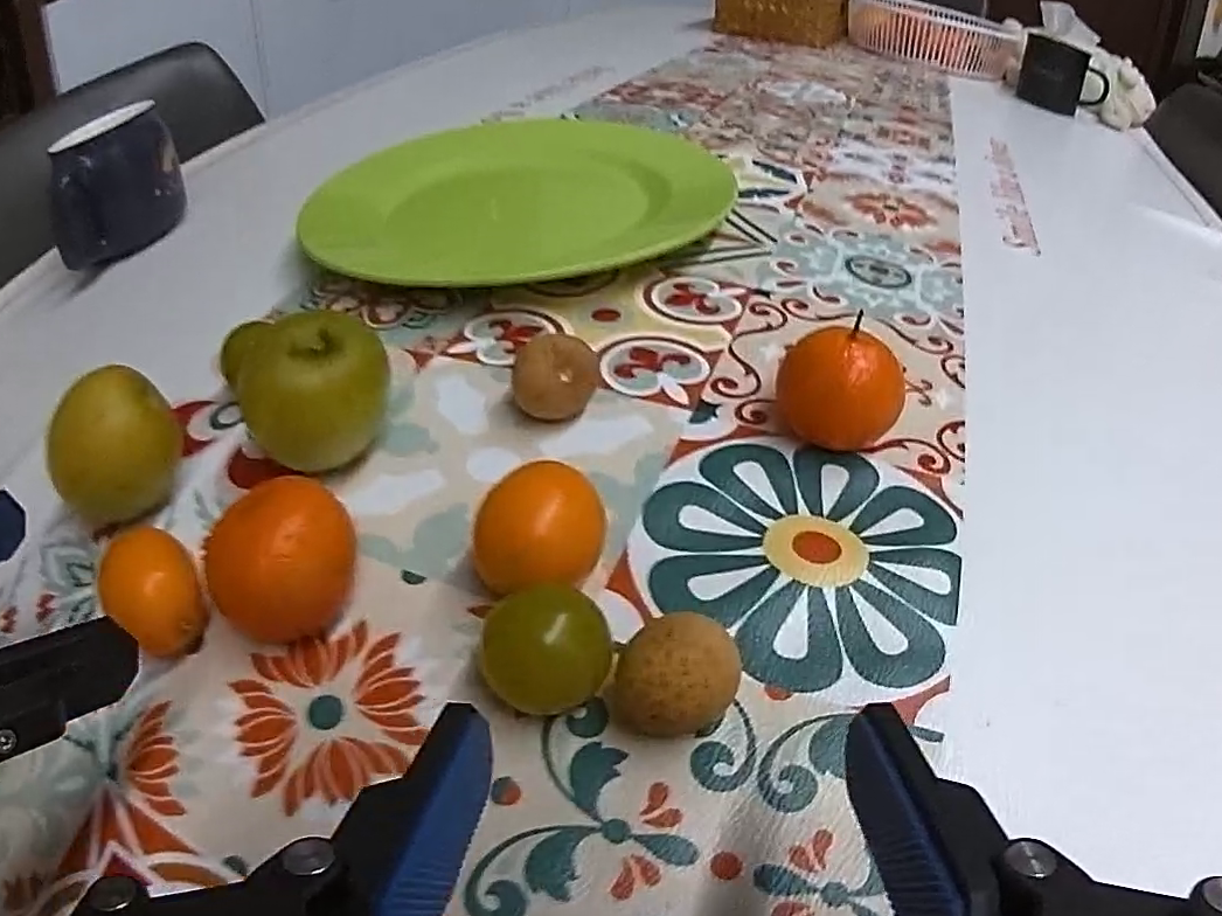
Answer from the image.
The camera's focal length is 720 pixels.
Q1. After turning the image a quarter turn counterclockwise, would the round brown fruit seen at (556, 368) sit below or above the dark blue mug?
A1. above

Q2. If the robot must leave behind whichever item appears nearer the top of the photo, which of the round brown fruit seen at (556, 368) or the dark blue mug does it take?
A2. the round brown fruit

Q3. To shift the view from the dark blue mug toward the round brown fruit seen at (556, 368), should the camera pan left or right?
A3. right

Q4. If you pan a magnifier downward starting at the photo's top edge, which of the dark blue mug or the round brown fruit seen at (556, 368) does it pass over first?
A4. the dark blue mug

